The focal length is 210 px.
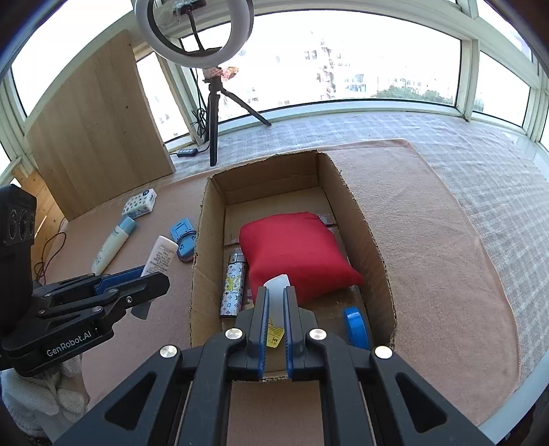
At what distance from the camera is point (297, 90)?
0.461 metres

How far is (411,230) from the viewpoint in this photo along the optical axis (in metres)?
0.239

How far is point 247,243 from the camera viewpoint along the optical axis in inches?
8.81

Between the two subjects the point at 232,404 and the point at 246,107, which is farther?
the point at 246,107

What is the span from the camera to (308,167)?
286 mm

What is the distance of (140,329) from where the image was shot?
22.9 cm

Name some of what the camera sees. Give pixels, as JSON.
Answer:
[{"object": "yellow card", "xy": [273, 332]}]

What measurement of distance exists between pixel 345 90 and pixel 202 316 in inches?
24.17

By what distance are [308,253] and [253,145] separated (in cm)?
34.2

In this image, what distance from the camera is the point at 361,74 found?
41.5 centimetres

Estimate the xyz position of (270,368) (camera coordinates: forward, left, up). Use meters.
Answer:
(0.179, 0.005, -0.127)

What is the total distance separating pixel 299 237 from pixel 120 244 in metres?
0.338

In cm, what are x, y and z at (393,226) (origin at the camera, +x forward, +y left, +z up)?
(24.9, -15.5, 1.5)

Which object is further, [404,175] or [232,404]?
[404,175]

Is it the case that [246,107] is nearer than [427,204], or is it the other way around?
[427,204]

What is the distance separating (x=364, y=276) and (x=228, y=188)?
219mm

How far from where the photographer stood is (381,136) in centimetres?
38.5

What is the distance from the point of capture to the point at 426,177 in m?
0.287
